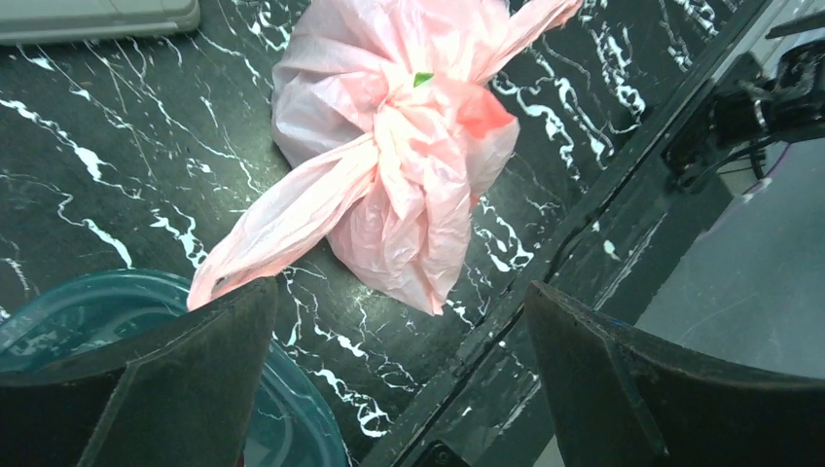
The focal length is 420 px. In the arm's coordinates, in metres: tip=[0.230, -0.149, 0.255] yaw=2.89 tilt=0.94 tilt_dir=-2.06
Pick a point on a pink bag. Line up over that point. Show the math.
Pink bag: at (396, 131)
Where the gripper would land: (319, 263)
Offset right in the image ≈ 0.031 m
Offset up in the image ≈ 0.085 m
Image right, in the arm's axes = (cos(yaw), sin(yaw)) = (cos(2.89), sin(2.89)) = (-0.969, 0.249)
Image up, in the arm's axes = (-sin(yaw), cos(yaw)) = (-0.249, -0.969)
Move = offset right · image right + offset up · image up = 0.031 · (-0.969, 0.249) + 0.085 · (-0.249, -0.969) = (-0.051, -0.075) m
Target = tip + move = (0.230, -0.149) + (-0.051, -0.075) = (0.179, -0.224) m
Length of the move = √((-0.051)² + (-0.075)²) = 0.091 m
Lined up already (within 0.02 m)? 0.091 ≥ 0.02, so no
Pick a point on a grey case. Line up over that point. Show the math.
Grey case: at (38, 21)
Where the gripper would land: (319, 263)
Offset right in the image ≈ -0.198 m
Offset up in the image ≈ 0.169 m
Image right, in the arm's axes = (cos(yaw), sin(yaw)) = (cos(2.89), sin(2.89)) = (-0.969, 0.249)
Image up, in the arm's axes = (-sin(yaw), cos(yaw)) = (-0.249, -0.969)
Move = offset right · image right + offset up · image up = -0.198 · (-0.969, 0.249) + 0.169 · (-0.249, -0.969) = (0.150, -0.213) m
Target = tip + move = (0.230, -0.149) + (0.150, -0.213) = (0.380, -0.362) m
Length of the move = √(0.150² + (-0.213)²) = 0.261 m
Lined up already (within 0.02 m)? 0.261 ≥ 0.02, so no
